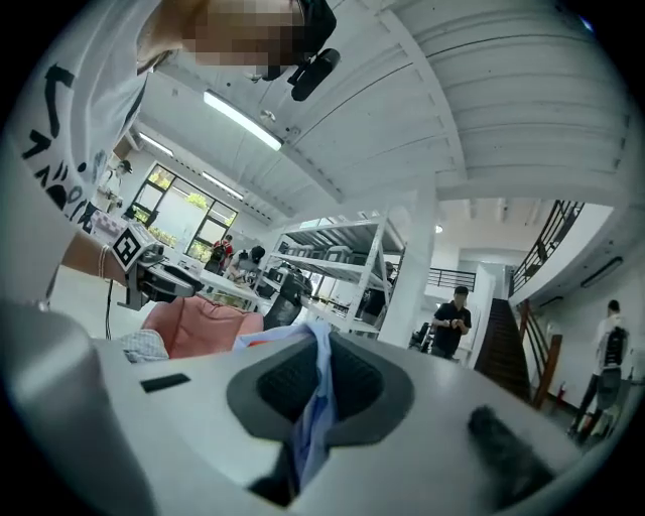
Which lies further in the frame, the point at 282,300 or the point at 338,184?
the point at 338,184

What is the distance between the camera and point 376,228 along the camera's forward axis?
1.296m

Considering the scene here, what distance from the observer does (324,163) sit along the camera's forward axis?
6.991 feet

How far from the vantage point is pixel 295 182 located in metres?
2.857

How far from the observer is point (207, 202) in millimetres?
3893

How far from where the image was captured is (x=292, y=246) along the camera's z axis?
2.320 meters

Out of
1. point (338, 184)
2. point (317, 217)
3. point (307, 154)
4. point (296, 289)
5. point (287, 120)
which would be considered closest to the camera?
point (296, 289)

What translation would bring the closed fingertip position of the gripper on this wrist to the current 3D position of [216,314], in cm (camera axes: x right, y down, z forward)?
(-66.0, 28.7, 66.7)

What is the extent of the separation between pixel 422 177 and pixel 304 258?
1773 mm

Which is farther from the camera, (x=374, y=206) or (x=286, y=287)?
(x=374, y=206)

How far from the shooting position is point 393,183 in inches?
76.95

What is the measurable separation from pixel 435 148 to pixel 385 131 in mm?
583

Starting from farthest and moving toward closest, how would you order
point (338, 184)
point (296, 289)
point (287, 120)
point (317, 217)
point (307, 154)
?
point (317, 217), point (338, 184), point (307, 154), point (287, 120), point (296, 289)

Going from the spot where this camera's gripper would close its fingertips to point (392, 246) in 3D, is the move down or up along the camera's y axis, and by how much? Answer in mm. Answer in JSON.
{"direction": "up", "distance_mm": 187}

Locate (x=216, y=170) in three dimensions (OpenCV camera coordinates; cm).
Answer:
(-260.7, -209.9, 283.7)

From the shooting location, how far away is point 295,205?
12.383 ft

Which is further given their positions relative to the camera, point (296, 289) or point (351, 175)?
point (351, 175)

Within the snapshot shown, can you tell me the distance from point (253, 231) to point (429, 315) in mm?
7630

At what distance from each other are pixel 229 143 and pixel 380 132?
8.855 feet

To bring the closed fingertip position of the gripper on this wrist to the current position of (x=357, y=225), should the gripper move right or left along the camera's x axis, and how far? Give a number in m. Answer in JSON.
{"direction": "right", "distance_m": 0.300}

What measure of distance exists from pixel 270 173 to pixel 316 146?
1.421 metres

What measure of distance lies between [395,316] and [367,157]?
1.925 metres

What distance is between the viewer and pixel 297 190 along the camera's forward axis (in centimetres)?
311.5

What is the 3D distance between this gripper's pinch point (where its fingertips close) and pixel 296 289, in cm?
126.7

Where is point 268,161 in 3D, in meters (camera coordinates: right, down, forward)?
(-1.077, -1.828, 2.461)

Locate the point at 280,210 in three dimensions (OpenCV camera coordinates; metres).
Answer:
(-1.246, -1.348, 3.970)

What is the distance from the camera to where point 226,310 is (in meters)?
0.834
